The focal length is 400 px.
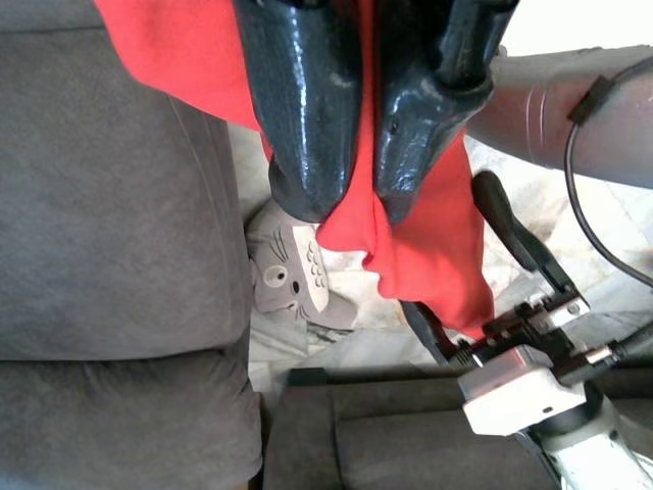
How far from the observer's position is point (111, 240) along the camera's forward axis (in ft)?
1.601

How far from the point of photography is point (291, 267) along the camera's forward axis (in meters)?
1.016

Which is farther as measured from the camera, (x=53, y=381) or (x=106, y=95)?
(x=53, y=381)

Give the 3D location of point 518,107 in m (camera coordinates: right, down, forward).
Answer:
(0.147, -0.105, 0.312)

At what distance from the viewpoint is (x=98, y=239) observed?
482mm

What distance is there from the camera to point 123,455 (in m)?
0.628

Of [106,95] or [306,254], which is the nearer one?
[106,95]

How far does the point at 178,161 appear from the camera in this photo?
1.554 feet

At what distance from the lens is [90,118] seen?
0.405m

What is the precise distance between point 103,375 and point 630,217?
1.364 meters

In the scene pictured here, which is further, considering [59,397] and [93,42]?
[59,397]

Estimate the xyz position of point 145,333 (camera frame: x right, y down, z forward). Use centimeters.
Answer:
(-27.7, 13.5, 60.6)

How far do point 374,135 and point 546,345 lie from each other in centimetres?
19.4

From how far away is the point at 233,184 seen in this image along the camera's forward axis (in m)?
0.615

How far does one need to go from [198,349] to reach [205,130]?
369mm

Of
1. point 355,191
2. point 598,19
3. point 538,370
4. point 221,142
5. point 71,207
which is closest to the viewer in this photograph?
point 355,191

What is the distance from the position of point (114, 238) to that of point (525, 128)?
45.6 centimetres

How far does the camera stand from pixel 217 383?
64.9 cm

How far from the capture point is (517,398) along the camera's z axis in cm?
17.8

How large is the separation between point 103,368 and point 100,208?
0.320 metres

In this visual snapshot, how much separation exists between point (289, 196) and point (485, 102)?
39 millimetres

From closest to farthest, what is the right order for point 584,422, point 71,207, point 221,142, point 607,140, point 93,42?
point 584,422 → point 607,140 → point 93,42 → point 71,207 → point 221,142

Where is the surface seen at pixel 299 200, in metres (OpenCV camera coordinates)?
(-0.006, -0.008, 0.078)
